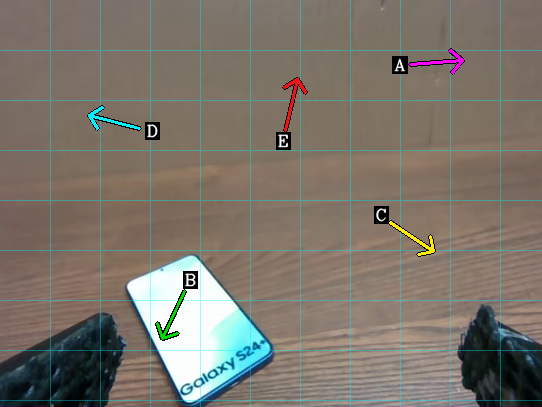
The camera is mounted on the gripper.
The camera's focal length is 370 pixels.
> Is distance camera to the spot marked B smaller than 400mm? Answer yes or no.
Yes.
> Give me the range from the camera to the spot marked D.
573mm.
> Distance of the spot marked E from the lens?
562mm.
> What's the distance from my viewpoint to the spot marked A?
560mm.
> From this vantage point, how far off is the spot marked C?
375mm.
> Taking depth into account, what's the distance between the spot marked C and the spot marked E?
331mm.
